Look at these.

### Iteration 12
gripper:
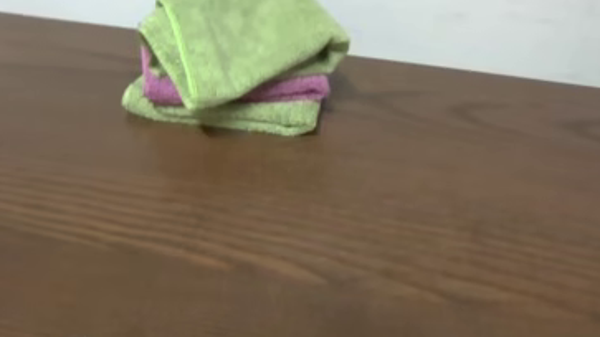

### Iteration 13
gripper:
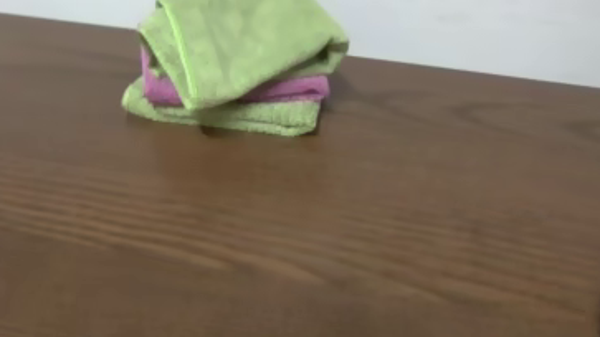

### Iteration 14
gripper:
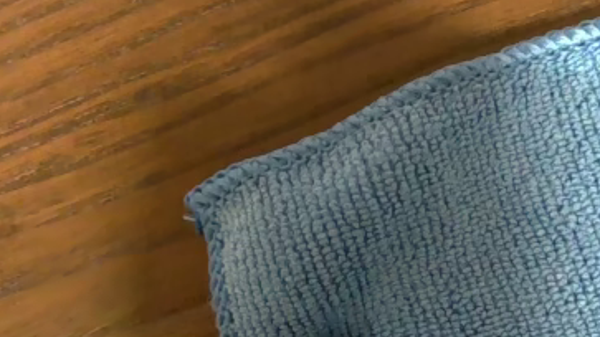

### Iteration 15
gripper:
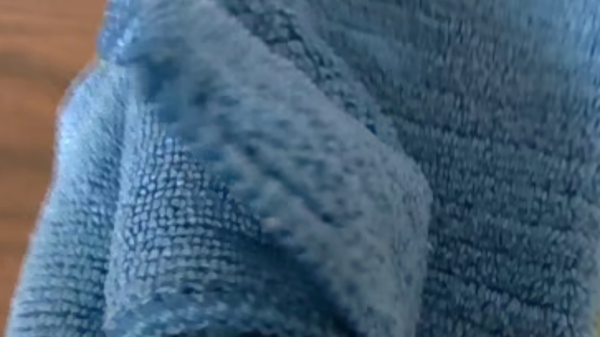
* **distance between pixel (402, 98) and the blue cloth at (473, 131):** 0.018 metres.
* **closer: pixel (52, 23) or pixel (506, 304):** Pixel (506, 304).
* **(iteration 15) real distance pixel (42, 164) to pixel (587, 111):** 0.206 metres.
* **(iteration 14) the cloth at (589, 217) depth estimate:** 0.090 metres.
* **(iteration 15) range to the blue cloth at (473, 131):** 0.119 metres.
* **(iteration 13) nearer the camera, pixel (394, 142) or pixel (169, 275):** Pixel (169, 275).
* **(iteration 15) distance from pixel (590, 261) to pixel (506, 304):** 0.021 metres.
